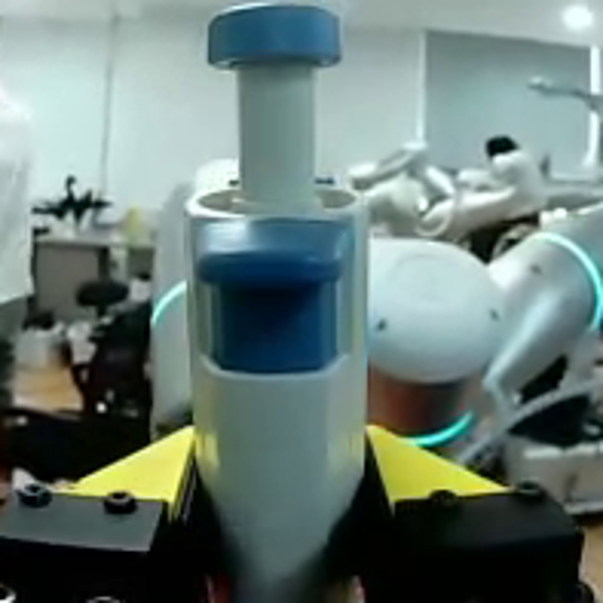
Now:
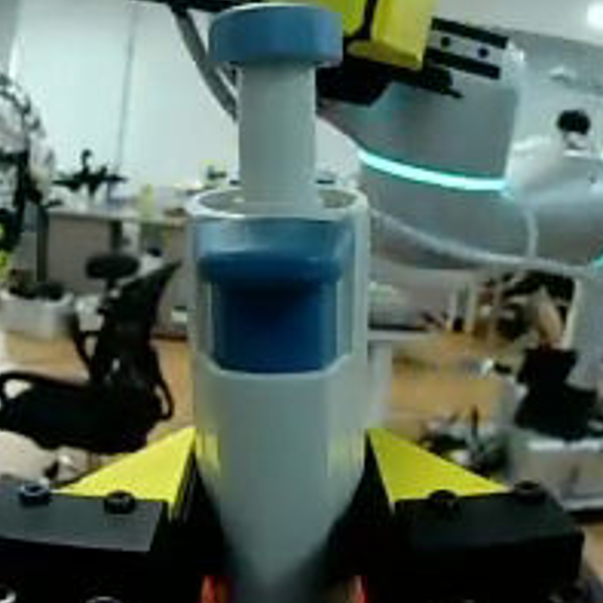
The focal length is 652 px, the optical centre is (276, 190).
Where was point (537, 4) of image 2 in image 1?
[513, 9]
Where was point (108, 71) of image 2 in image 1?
[88, 96]
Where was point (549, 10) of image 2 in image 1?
[526, 14]
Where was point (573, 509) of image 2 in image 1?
[572, 512]
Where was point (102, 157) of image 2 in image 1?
[86, 182]
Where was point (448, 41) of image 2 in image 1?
moved
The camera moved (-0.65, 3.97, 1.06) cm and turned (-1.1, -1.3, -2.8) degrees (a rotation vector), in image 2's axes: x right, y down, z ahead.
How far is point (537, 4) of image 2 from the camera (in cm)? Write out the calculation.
Same point in image 1: (513, 9)
Lens distortion: too large to triangulate
Depth by eye ≈ 444.7 cm
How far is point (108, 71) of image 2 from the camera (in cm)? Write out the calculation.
Same point in image 1: (88, 96)
Lens distortion: too large to triangulate
Depth by eye ≈ 525.1 cm
